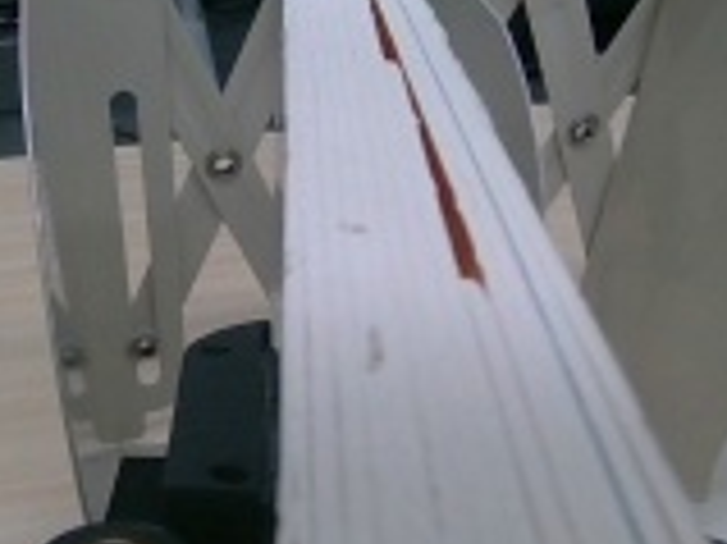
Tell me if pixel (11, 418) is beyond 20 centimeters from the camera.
Yes.

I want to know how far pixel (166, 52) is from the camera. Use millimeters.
The depth is 230 millimeters.

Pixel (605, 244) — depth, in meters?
Depth: 0.302 meters.

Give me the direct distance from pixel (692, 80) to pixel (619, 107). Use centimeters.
approx 3.8 centimeters

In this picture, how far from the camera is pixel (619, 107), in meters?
I'd say 0.291 meters.

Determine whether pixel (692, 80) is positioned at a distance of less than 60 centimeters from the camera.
Yes.

